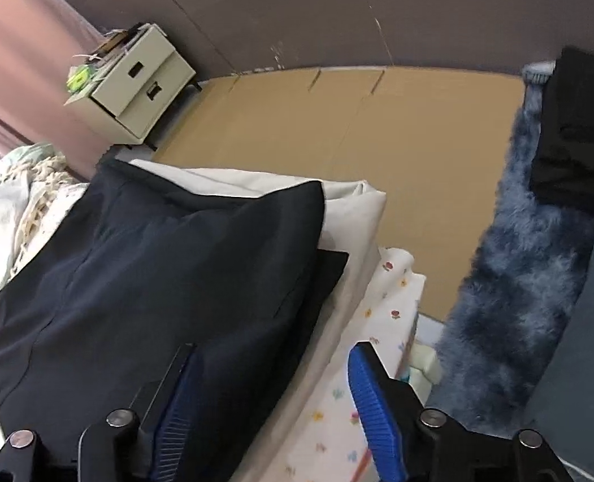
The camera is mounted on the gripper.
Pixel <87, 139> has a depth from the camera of 1431 mm.
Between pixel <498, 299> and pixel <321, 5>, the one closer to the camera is pixel <498, 299>.
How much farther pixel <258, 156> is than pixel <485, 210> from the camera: 412 mm.
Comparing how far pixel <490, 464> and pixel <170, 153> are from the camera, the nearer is pixel <490, 464>.
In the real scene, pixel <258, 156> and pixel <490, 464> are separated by 1029 mm, point to point.
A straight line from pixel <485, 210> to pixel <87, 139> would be 1664 mm long.
